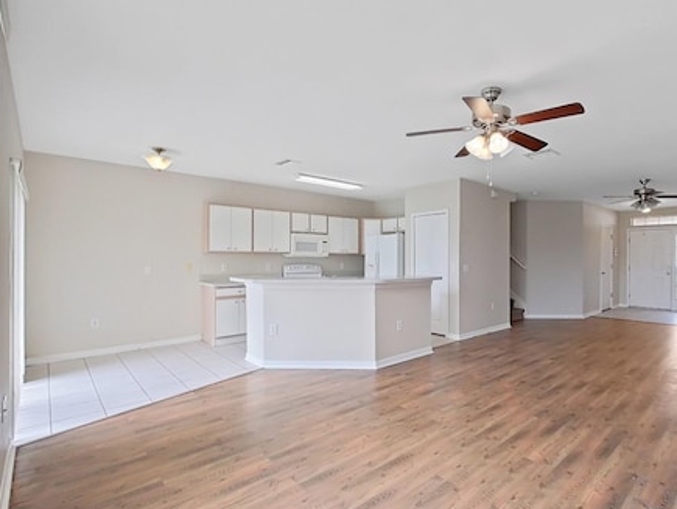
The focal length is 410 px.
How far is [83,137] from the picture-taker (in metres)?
4.84

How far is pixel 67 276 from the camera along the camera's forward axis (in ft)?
18.9

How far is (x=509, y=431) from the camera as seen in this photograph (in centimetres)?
296

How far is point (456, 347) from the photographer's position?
5778 mm

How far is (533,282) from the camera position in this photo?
8296mm

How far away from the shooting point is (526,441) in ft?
9.17

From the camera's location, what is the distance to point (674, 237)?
858cm

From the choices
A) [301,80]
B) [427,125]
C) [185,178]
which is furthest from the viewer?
[185,178]

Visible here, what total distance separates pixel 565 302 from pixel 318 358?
5986mm

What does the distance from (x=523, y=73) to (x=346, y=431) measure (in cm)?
288

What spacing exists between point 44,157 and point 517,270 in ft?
26.7

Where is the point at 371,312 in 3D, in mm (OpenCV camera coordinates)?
(426, 679, 4832)

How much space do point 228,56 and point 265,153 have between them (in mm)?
2371

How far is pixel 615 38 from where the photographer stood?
2171 mm

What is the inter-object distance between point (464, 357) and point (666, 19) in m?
4.16

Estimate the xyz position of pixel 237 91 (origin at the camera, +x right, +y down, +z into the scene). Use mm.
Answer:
(-736, -1250, 3302)

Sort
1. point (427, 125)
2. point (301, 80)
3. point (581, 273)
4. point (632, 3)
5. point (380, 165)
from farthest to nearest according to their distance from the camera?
point (581, 273)
point (380, 165)
point (427, 125)
point (301, 80)
point (632, 3)

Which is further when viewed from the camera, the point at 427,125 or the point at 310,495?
the point at 427,125

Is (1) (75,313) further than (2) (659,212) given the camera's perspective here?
No

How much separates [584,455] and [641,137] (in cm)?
319

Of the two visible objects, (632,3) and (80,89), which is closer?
(632,3)

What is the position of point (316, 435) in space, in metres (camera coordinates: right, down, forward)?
(-0.13, 1.34, 3.11)

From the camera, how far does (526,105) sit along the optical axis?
3.22 m
